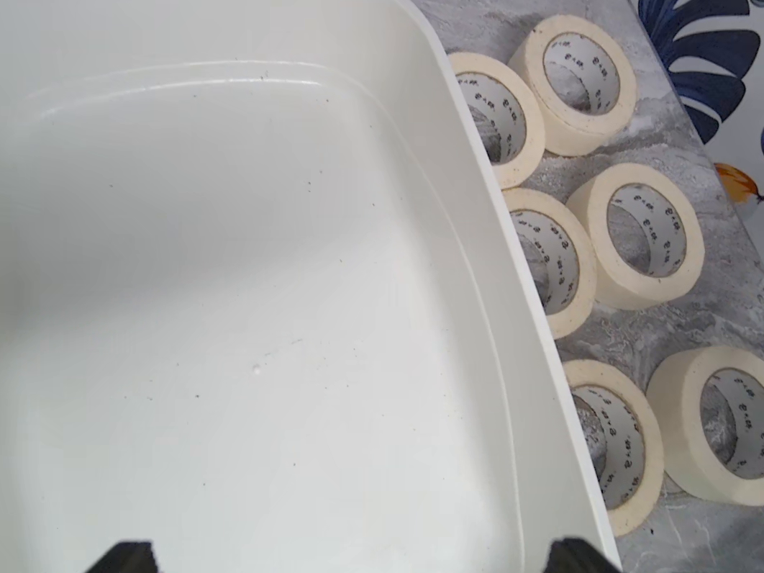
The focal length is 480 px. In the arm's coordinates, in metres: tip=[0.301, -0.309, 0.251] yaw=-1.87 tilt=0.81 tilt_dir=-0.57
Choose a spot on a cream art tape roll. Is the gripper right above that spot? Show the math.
Cream art tape roll: pixel (758, 475)
Going straight down, the gripper lands at: (253, 491)
Error right in the image ~ 0.394 m
Error up in the image ~ 0.005 m
Image right, in the arm's axes = (cos(yaw), sin(yaw)) = (cos(-1.87), sin(-1.87)) = (-0.295, -0.956)
Image up, in the arm's axes = (-sin(yaw), cos(yaw)) = (0.956, -0.295)
Move = error right * image right + error up * image up = 0.394 * (-0.295, -0.956) + 0.005 * (0.956, -0.295) = (-0.111, -0.378) m
Target = tip + move = (0.301, -0.309) + (-0.111, -0.378) = (0.190, -0.687) m
Length of the move = sqrt((-0.111)**2 + (-0.378)**2) = 0.394 m
Lined up (within 0.02 m)? 0.394 >= 0.02, so no
